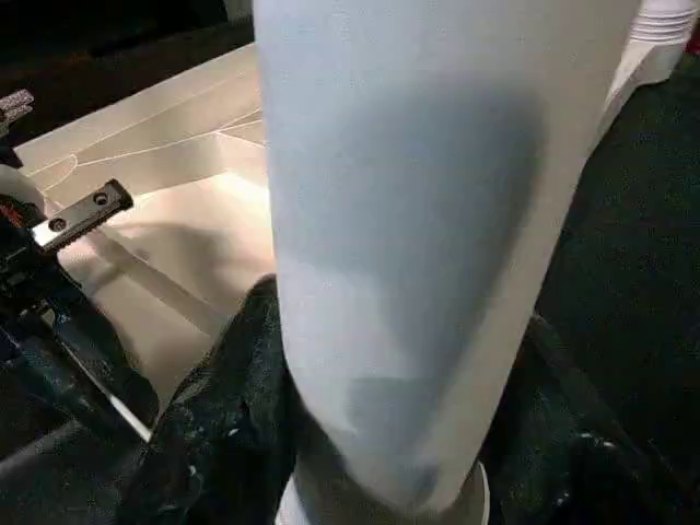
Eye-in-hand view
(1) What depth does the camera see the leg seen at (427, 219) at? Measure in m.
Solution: 0.049 metres from the camera.
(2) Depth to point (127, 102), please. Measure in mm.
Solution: Maybe 455 millimetres.
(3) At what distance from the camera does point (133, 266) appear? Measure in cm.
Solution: About 25.2 centimetres.
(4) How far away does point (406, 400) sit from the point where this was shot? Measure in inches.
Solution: Maybe 2.5 inches.
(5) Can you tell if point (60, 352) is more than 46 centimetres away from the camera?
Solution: No
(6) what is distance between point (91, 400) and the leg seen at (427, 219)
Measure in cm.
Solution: That's roughly 18.8 centimetres.
